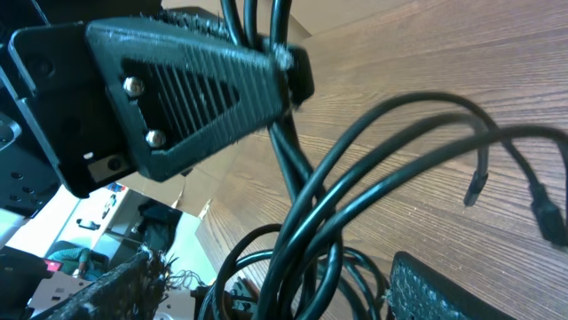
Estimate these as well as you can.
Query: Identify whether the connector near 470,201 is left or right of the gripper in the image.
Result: Right
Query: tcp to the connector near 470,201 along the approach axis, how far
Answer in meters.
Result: 0.234 meters
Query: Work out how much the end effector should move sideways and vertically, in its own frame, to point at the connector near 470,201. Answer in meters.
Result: Right 0.236 meters, down 0.126 meters
